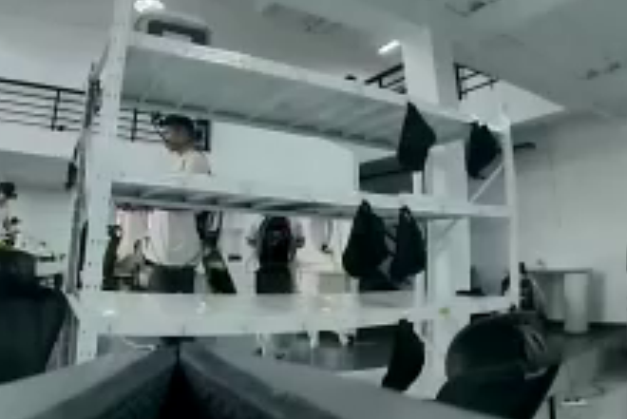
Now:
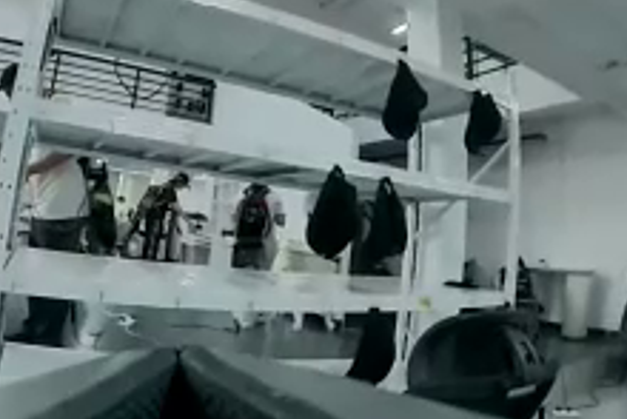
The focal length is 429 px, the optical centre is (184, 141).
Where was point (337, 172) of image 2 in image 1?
[365, 207]
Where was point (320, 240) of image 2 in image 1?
[355, 267]
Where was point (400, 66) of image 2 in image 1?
[409, 108]
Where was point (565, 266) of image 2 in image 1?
[562, 266]
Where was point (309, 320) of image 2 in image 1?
[324, 337]
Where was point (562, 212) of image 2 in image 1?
[556, 214]
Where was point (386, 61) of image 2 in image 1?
[395, 104]
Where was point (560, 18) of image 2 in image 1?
[541, 38]
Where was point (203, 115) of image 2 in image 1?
[204, 144]
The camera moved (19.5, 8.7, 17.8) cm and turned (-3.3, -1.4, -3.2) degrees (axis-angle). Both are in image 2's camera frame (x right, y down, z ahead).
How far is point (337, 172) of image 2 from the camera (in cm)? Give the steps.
In image 1: (365, 207)
Lens distortion: too large to triangulate
Depth ~ 122.4 cm
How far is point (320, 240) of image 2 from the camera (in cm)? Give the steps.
In image 1: (355, 267)
Lens distortion: too large to triangulate
Depth ~ 120.7 cm
